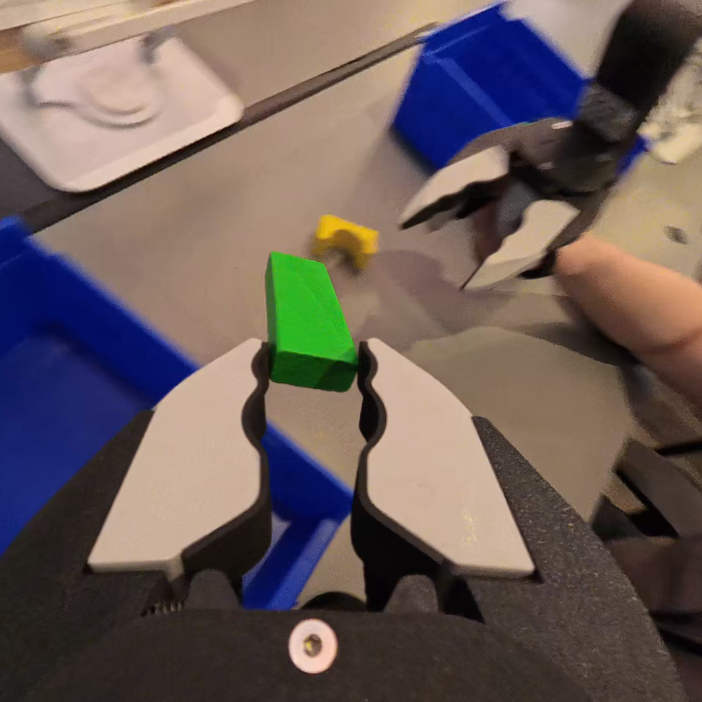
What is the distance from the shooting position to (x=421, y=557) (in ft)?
0.21

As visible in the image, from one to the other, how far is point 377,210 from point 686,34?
0.29m

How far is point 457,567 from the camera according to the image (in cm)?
6.3

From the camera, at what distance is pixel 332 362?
0.437 feet

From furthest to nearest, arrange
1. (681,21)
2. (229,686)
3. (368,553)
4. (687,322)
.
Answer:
(687,322) → (681,21) → (368,553) → (229,686)

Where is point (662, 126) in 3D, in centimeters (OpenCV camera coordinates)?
(62.0, -45.0, 88.0)

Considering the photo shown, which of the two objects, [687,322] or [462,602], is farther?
[687,322]

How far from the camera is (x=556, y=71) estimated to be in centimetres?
58.1

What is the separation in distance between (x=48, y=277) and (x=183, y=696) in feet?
0.97

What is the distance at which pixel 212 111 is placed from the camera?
1.462 feet

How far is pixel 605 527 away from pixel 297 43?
2.616ft

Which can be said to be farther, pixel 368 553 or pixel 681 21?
pixel 681 21

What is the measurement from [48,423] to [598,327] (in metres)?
0.62

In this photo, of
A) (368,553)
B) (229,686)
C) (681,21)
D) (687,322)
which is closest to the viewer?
(229,686)

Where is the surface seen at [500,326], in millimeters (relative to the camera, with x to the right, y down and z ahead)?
(175, -27, 493)

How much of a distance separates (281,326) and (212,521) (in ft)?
0.27

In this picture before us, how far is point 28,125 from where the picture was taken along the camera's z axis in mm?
355

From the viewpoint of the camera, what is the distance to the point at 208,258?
38.1 cm

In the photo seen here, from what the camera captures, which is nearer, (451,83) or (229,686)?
(229,686)

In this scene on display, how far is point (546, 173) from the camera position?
30.0 cm

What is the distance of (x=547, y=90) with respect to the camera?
1.959 ft

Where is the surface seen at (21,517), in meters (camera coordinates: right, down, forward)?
(-0.229, 0.115, 0.249)

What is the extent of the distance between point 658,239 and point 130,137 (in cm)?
77.8
